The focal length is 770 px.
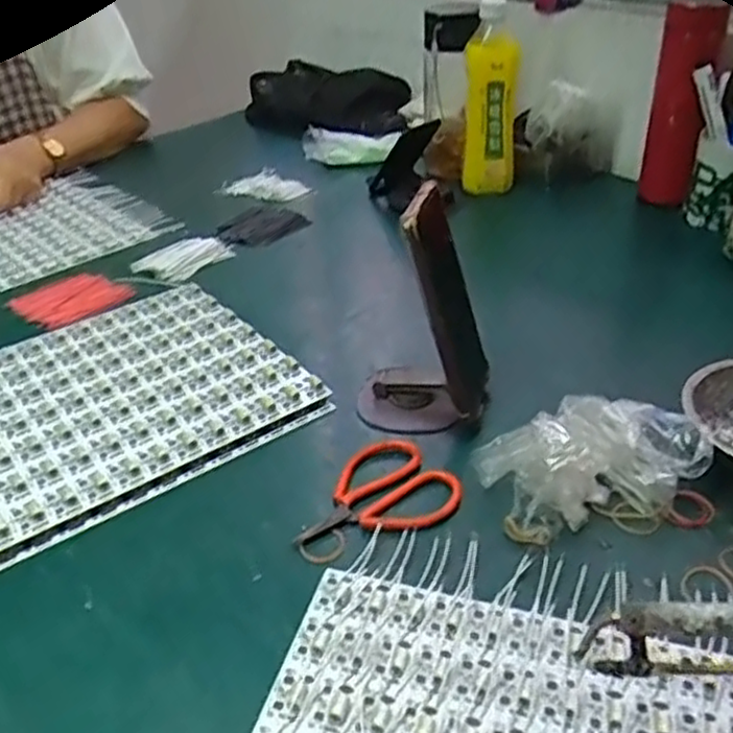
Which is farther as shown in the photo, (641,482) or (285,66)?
(285,66)

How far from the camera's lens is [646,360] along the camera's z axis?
0.882 meters

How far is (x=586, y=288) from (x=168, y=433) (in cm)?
52.3

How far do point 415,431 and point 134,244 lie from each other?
1.437 feet

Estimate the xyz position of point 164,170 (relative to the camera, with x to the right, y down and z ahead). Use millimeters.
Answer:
(-281, -272, 1074)

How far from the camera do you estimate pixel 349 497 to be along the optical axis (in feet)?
1.682

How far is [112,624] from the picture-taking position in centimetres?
44.7

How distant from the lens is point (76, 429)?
1.862 feet

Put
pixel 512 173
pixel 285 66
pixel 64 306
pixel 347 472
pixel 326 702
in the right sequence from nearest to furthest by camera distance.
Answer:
1. pixel 326 702
2. pixel 347 472
3. pixel 64 306
4. pixel 512 173
5. pixel 285 66

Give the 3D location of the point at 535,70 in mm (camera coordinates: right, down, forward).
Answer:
(200, -352, 917)

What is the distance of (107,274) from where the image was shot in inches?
31.45

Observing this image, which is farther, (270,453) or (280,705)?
(270,453)

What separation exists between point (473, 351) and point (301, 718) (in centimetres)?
28.8

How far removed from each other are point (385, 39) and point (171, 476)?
0.766 meters

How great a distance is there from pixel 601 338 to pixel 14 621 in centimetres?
69.0

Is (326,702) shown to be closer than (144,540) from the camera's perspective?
Yes

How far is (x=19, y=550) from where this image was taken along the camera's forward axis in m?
0.487

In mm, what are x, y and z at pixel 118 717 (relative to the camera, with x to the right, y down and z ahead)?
(-128, 182, 399)

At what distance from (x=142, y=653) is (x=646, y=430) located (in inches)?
13.19

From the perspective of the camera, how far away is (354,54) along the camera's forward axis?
1.118m

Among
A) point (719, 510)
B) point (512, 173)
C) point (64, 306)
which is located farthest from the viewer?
point (512, 173)

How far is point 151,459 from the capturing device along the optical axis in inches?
21.33

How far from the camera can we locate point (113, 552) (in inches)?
19.21
